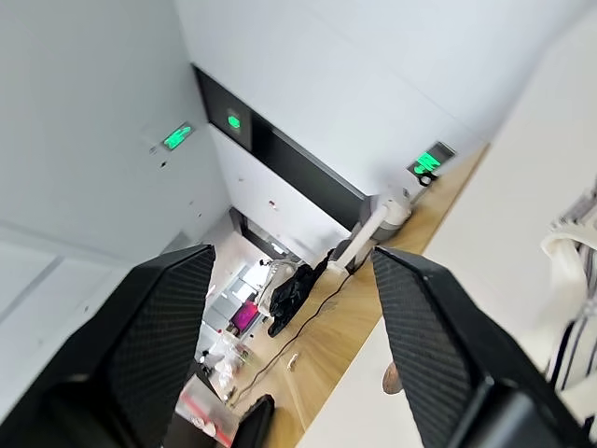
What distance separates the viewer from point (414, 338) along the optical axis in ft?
0.24

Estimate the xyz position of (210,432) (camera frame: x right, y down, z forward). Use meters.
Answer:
(-0.201, 0.440, 0.642)

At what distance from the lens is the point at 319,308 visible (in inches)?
34.72

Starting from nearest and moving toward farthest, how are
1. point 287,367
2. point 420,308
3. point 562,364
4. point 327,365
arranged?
point 420,308 → point 562,364 → point 327,365 → point 287,367

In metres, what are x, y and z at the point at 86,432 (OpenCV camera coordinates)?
(-0.038, 0.035, 0.050)

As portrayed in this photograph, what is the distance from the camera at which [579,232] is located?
209 millimetres

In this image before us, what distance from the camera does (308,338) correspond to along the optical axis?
774mm

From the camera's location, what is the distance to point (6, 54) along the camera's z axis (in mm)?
1341

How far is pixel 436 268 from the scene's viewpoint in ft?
0.24

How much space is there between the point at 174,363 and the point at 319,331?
693 millimetres

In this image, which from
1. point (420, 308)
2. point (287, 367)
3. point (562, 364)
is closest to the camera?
point (420, 308)

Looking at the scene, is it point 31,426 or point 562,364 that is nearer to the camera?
point 31,426

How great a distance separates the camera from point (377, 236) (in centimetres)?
70.2

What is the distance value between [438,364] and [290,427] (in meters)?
0.52

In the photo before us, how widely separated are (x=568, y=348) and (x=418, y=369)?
0.584 feet

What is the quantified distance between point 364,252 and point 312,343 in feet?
0.89

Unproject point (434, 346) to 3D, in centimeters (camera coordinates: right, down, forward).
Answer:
(3.0, 2.4, 6.2)

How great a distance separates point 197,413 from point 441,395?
0.74 metres

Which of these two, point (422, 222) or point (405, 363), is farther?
point (422, 222)

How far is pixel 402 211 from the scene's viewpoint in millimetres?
660

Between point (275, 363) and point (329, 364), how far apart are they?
420mm

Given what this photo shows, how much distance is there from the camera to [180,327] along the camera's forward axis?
0.254ft

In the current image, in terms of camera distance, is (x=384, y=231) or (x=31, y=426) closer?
(x=31, y=426)
